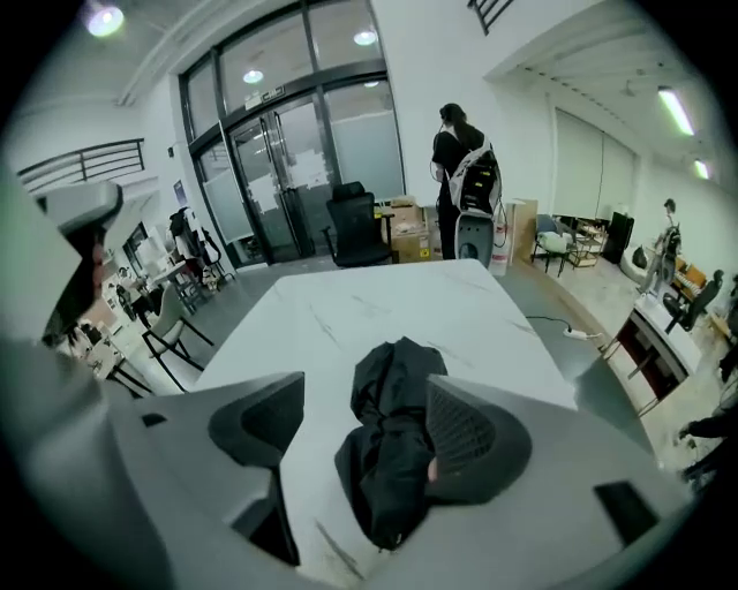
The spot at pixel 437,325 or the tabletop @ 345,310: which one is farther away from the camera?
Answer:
I think the tabletop @ 345,310.
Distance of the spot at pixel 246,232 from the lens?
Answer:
About 2.83 metres.
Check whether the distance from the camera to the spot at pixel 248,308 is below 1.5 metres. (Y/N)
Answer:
N
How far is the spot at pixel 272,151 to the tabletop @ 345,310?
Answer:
Looks like 3.03 metres.
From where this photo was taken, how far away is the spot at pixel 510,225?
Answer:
Roughly 1.54 metres.
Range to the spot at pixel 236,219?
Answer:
Looks like 2.69 metres.
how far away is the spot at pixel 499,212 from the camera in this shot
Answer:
1.59 metres from the camera.
